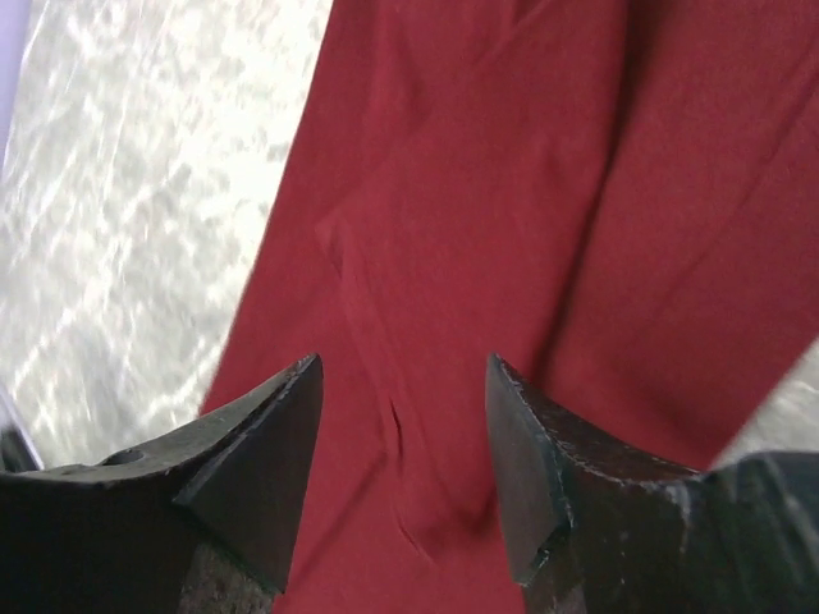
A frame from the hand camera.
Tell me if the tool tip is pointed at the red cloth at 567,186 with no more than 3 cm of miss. Nope.
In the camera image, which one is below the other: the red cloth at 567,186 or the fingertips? The fingertips.
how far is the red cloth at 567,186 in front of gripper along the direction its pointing 77 mm.
